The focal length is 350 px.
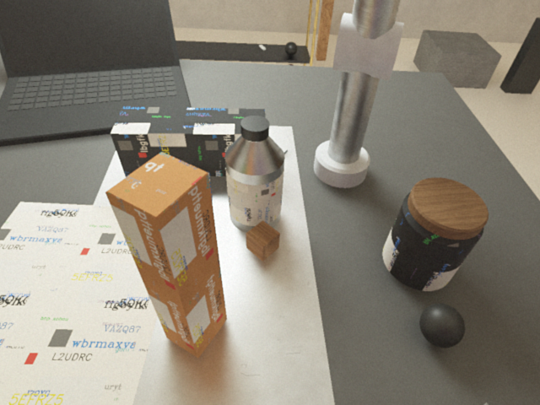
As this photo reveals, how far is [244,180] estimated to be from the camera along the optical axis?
386 mm

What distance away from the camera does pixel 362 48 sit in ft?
1.242

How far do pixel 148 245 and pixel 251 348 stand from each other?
17.8 centimetres

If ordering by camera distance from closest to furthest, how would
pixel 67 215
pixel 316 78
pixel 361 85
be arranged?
pixel 361 85
pixel 67 215
pixel 316 78

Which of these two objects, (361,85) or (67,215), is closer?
(361,85)

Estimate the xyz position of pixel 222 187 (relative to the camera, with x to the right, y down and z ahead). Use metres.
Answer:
(-0.066, -0.021, 0.507)

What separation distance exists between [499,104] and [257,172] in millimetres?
2122

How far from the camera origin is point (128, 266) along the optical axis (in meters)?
0.412

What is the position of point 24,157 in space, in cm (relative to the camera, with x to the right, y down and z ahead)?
(-35.3, -6.5, 54.0)

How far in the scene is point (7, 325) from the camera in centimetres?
36.3

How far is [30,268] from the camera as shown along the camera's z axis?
1.338 feet

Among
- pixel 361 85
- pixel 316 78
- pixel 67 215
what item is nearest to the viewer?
pixel 361 85

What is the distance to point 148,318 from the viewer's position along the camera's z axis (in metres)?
0.369

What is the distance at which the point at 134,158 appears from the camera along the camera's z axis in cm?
49.1

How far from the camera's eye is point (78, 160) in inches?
21.21

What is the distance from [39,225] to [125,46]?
41.9 centimetres

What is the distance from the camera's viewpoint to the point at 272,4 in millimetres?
2393

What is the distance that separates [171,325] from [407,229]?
0.244m

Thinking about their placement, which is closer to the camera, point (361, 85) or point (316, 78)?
point (361, 85)

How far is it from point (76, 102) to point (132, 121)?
0.213 meters

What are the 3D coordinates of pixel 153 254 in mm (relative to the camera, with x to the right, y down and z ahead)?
(-75, 34, 234)

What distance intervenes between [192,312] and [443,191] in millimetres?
270
